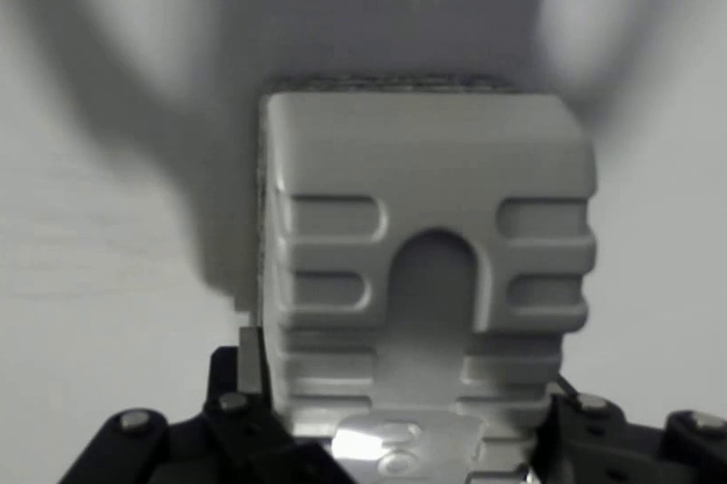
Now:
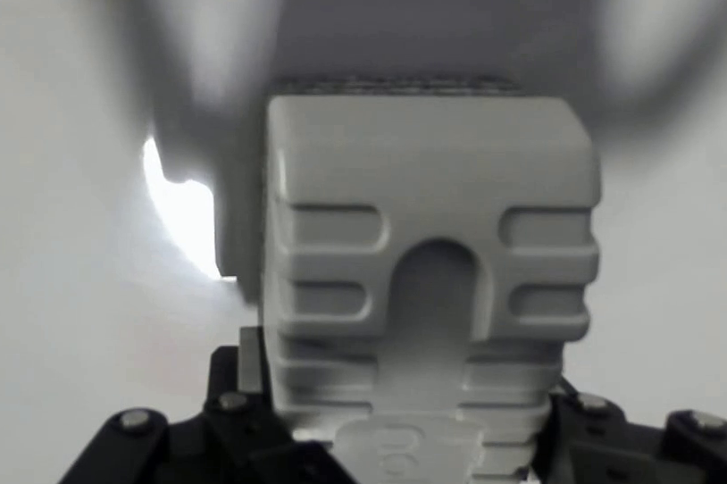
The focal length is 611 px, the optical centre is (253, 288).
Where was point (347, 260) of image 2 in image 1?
moved
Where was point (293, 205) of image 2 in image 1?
moved
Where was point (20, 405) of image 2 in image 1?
out of view
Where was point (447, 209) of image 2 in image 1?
moved
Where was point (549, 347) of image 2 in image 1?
on the gripper
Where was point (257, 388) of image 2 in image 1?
on the gripper
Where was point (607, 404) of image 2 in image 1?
on the gripper
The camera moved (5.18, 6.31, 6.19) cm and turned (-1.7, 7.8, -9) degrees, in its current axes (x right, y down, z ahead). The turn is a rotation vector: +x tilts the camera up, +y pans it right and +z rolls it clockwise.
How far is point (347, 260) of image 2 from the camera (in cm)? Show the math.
Match in image 1: it moved, so can't triangulate
Depth ≈ 11.0 cm
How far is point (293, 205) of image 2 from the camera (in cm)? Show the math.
Match in image 1: it moved, so can't triangulate
Depth ≈ 10.8 cm
